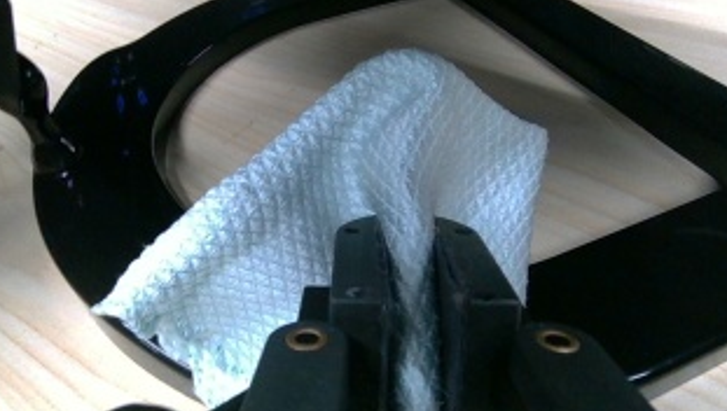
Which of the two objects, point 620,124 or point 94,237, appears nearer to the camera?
point 94,237

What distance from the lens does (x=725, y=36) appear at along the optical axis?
0.781ft

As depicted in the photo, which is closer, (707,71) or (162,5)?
(707,71)

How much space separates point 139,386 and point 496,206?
0.097 m

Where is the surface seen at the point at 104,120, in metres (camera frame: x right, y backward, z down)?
(-0.101, -0.197, -0.033)

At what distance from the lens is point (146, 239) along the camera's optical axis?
0.149m

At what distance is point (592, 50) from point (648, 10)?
0.068m

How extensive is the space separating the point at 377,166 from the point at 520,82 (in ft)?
0.525

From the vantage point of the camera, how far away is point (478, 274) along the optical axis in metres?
0.077

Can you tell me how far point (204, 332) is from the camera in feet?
0.334

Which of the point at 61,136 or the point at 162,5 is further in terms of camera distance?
the point at 162,5

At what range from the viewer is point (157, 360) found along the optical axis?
0.111 metres

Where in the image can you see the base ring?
(104, 127)

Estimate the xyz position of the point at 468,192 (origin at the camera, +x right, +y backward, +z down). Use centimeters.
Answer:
(2.3, -11.4, -0.3)

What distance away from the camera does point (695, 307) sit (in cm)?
13.2

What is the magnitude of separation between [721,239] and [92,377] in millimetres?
181

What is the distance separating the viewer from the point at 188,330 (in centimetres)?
10.3

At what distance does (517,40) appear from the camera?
24.7 centimetres
